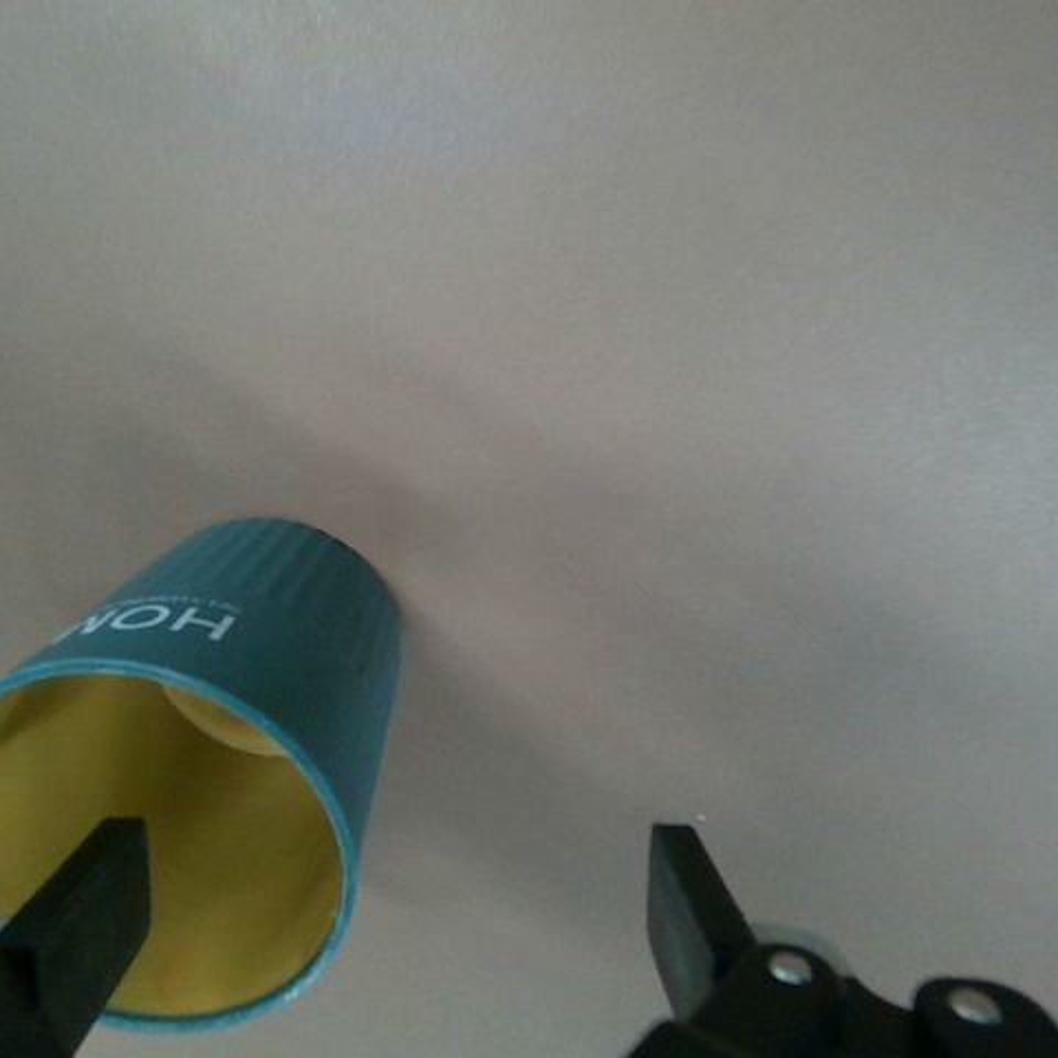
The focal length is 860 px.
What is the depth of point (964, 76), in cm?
19.2
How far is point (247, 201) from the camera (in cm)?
20.9
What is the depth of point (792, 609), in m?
0.233
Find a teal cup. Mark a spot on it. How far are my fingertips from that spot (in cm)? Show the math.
Where the fingertips would meet: at (407, 843), depth ≈ 16.4 cm
Teal cup: at (157, 732), depth ≈ 23.8 cm
Ahead = object depth - fingertip depth = 23.8 - 16.4 = 7.4 cm
Right of the fingertips ≈ -7.5 cm
Down from the fingertips ≈ -0.4 cm
Total distance = √(ahead² + right² + down²) = √(7.4² + (-7.5)² + (-0.4)²) = 10.5 cm
